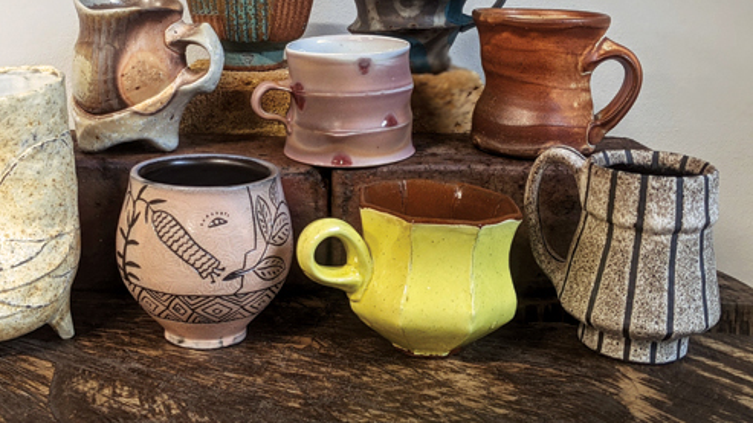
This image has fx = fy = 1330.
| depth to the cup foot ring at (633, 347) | 71.9 cm |
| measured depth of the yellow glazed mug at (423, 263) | 69.8 cm |
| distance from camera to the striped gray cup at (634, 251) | 69.8 cm |
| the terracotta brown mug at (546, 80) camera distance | 78.4 cm |
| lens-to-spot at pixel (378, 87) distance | 77.7 cm |
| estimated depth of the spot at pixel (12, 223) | 70.8 cm |
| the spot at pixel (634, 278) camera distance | 69.9 cm |
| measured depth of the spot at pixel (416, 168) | 79.0 cm |
